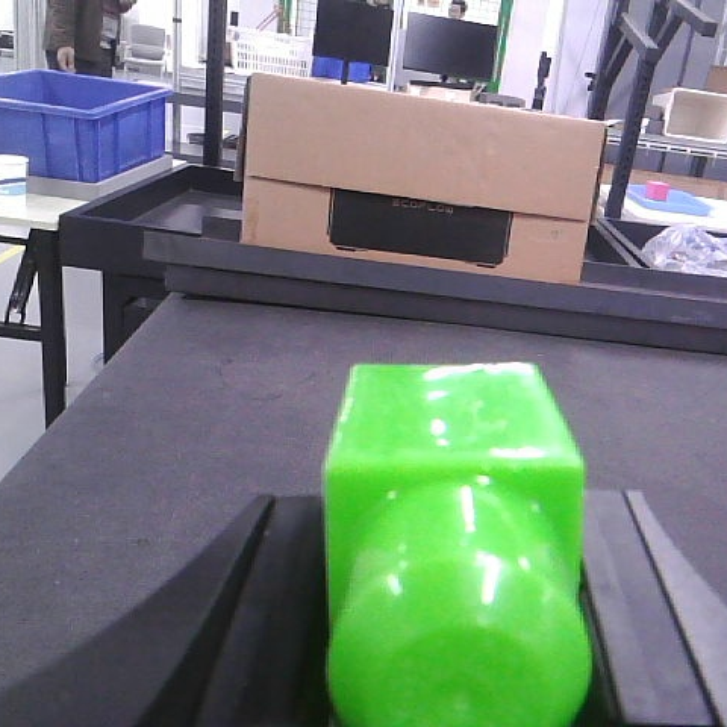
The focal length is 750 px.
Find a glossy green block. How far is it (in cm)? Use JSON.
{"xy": [455, 468], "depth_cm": 8.8}
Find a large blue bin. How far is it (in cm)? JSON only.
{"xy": [81, 127], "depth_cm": 138.5}
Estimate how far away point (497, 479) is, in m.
0.089
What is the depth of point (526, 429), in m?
0.095
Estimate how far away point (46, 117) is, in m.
1.375
